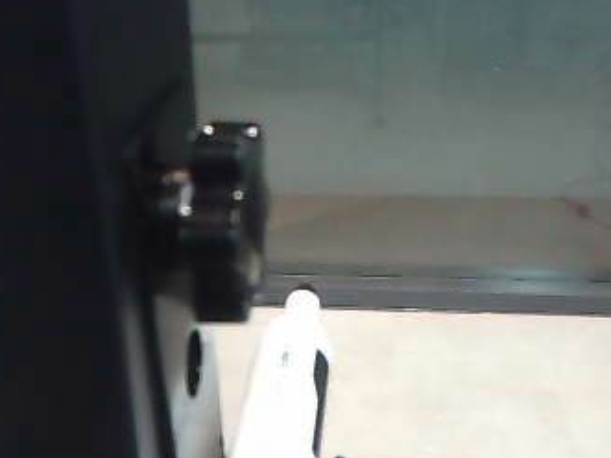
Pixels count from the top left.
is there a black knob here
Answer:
yes
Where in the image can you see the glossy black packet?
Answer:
I can't see the glossy black packet here.
